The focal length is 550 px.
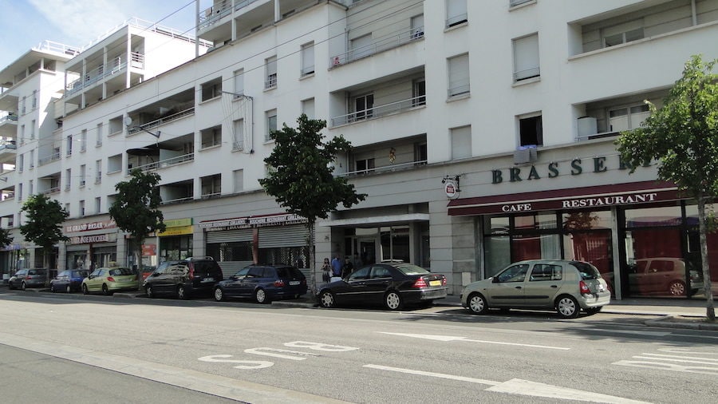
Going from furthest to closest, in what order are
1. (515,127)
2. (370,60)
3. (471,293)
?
(370,60) > (515,127) > (471,293)

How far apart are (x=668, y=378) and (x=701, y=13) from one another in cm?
1474

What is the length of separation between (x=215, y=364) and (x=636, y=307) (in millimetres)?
12250

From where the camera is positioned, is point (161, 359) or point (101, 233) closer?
point (161, 359)

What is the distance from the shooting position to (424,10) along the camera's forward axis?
888 inches

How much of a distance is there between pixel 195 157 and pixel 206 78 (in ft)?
15.6

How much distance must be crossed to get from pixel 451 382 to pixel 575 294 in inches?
316

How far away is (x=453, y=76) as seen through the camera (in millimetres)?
21656

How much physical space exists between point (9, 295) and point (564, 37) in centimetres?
3003

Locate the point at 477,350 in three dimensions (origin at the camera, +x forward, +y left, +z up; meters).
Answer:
(8.81, -1.91, -2.40)

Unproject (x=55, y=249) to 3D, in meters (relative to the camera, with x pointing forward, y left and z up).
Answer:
(45.91, 25.49, -3.99)

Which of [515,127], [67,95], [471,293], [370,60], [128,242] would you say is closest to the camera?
[471,293]

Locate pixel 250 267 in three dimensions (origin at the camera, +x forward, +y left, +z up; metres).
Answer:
(21.73, 4.33, -2.62)

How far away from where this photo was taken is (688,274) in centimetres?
1659

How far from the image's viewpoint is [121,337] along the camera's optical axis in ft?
37.9

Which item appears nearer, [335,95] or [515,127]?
[515,127]

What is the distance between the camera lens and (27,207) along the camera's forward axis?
125ft

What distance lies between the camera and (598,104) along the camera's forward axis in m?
18.7

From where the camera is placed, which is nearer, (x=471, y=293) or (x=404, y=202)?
(x=471, y=293)

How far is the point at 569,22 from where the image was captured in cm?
1847

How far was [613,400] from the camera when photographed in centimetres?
568

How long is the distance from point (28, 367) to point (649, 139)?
13.5 m

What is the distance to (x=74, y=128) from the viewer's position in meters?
45.2
